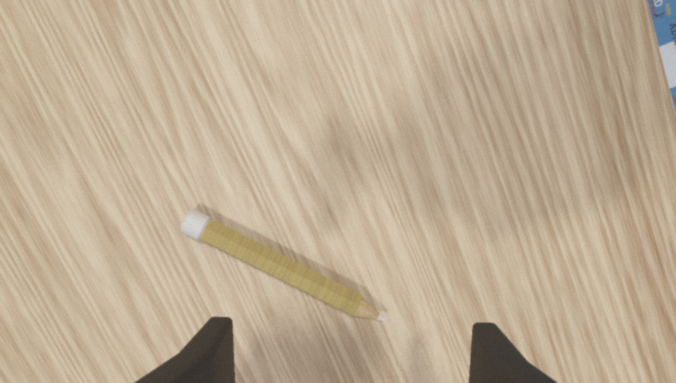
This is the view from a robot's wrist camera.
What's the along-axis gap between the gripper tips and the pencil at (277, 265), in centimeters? about 6.8cm
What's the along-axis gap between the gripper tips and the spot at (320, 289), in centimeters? about 6.8cm
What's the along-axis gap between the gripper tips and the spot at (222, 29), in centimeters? about 7.6cm
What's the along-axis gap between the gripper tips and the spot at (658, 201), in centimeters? about 7.4cm
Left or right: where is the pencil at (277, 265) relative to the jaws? left
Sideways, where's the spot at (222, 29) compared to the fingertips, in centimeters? 5.2cm left
